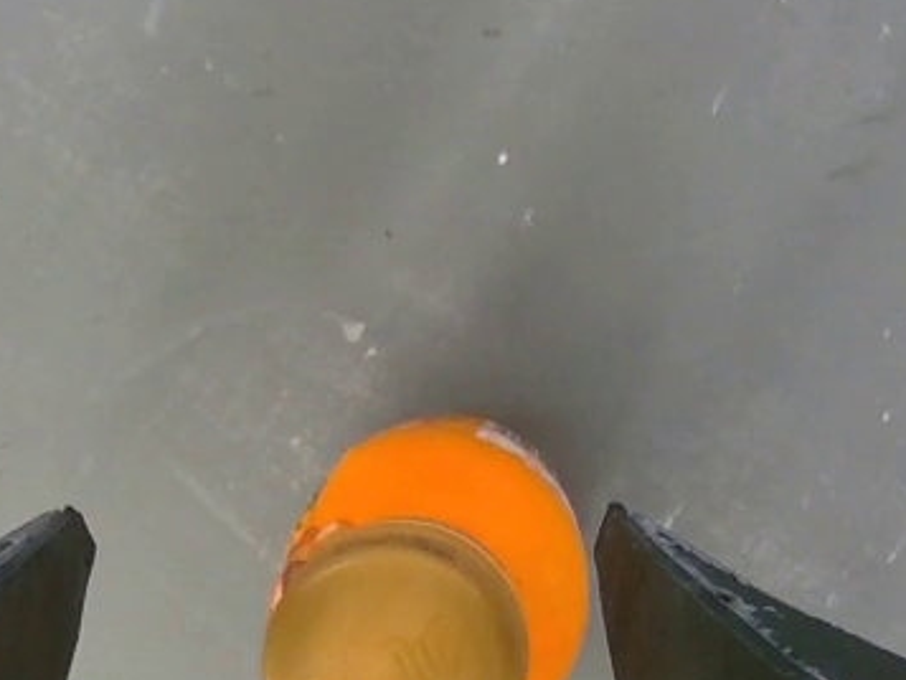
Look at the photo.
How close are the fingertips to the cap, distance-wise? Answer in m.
0.021
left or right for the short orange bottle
right
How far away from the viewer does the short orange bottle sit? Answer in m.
0.143
